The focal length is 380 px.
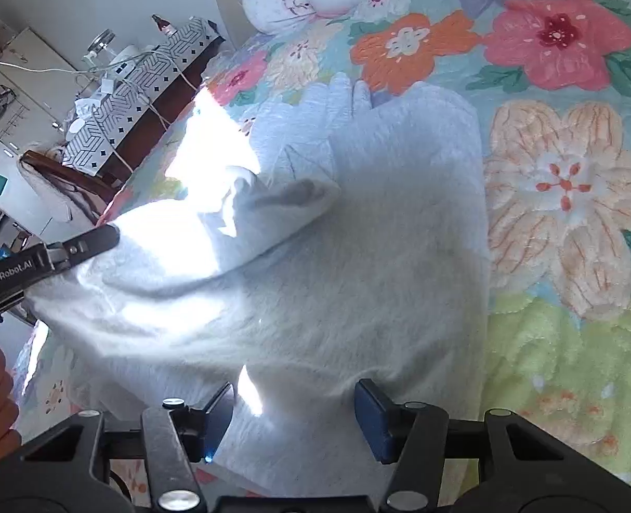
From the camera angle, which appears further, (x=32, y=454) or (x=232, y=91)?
(x=232, y=91)

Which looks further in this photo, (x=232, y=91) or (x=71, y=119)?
(x=71, y=119)

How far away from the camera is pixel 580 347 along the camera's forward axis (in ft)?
0.436

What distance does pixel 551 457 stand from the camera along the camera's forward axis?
65mm

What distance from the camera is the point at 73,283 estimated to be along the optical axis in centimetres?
21.1

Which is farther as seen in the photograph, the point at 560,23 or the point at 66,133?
the point at 66,133

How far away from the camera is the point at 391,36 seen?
403 mm

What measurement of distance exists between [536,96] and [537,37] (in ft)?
0.331

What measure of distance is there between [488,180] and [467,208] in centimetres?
4.0

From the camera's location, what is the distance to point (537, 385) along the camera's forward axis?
135mm

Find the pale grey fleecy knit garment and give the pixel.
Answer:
(349,274)

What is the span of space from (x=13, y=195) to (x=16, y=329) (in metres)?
1.056

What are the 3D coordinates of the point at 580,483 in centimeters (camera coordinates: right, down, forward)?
(5.0, 3.9, 5.0)

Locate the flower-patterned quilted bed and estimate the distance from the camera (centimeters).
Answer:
[582, 201], 16.8 centimeters

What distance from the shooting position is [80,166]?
41.42 inches

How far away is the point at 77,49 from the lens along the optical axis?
6.286ft

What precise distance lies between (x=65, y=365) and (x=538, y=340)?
1.777 feet

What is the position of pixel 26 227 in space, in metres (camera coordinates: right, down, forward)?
(-2.072, -0.274, 2.254)

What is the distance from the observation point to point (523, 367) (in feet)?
0.472
